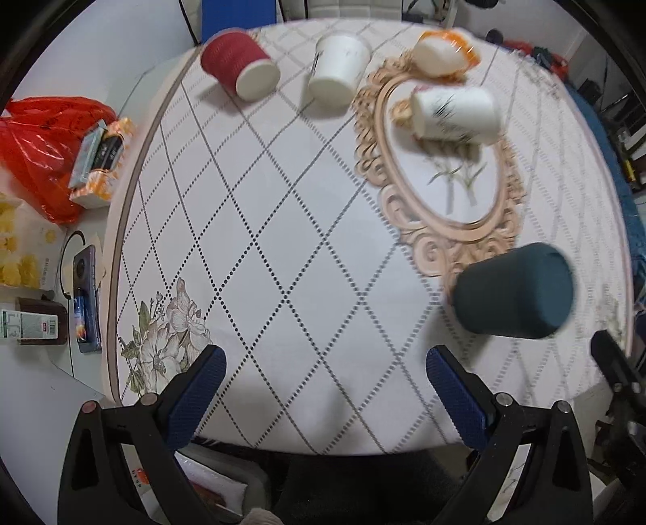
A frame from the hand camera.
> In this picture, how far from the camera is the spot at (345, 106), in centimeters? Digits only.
24.6
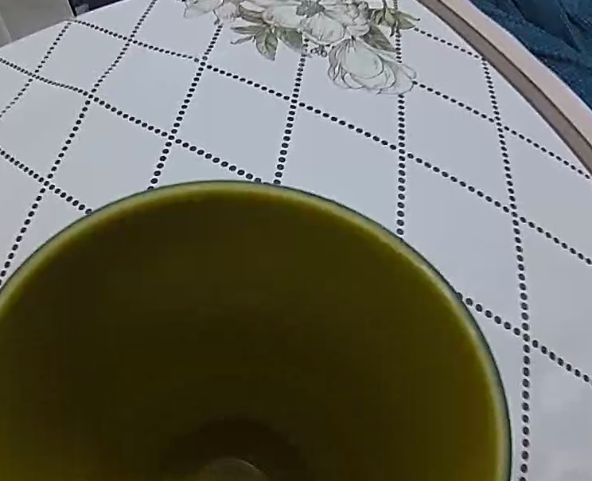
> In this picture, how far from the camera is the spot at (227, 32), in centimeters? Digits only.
29.4
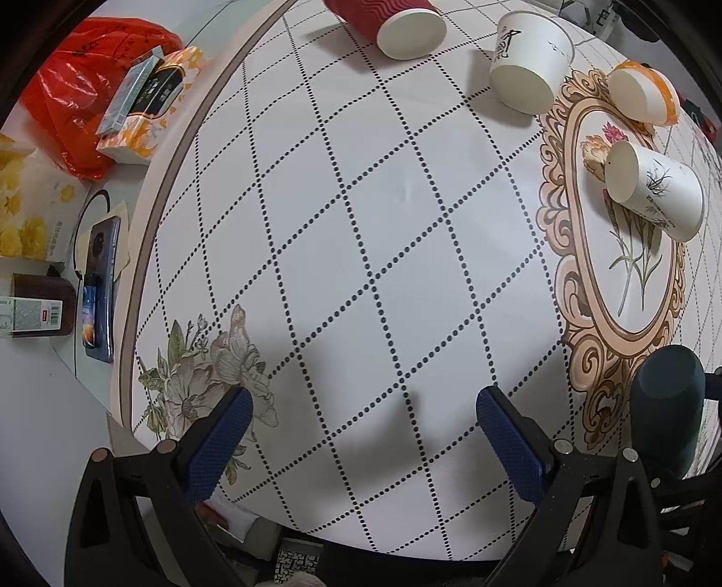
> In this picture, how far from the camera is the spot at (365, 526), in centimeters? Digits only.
16.3
